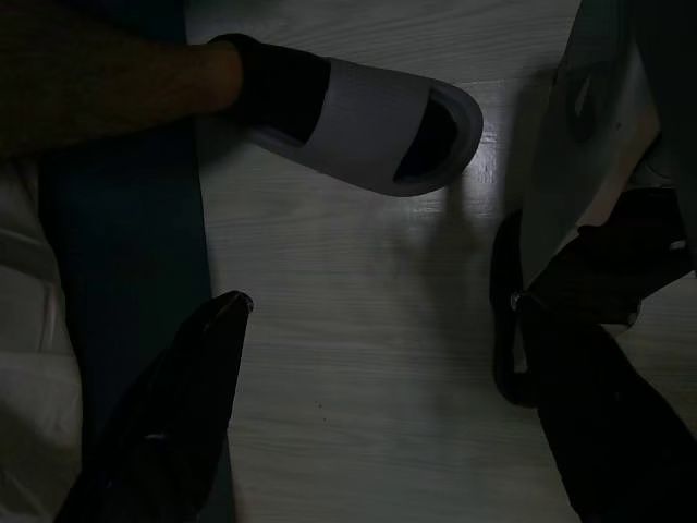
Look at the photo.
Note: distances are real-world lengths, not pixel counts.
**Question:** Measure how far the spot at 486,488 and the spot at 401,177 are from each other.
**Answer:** 14.1 inches

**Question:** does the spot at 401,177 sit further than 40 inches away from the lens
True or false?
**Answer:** false

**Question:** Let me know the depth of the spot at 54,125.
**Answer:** 9.5 inches

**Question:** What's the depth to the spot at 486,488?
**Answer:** 19.4 inches

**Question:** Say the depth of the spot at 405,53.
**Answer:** 15.7 inches

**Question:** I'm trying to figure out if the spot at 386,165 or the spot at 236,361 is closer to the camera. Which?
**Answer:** the spot at 236,361

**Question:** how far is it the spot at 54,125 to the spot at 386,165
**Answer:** 10.0 inches

